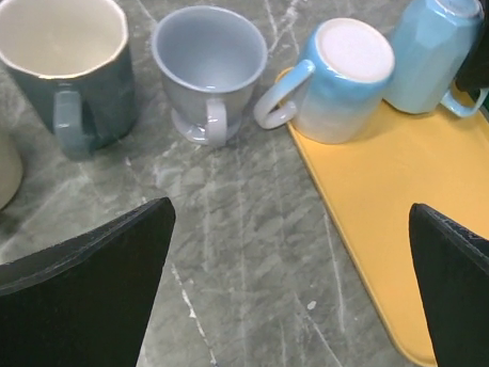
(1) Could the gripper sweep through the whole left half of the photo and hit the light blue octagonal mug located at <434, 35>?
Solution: no
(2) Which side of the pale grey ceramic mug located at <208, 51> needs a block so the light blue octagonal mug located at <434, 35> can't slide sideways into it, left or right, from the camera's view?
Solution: right
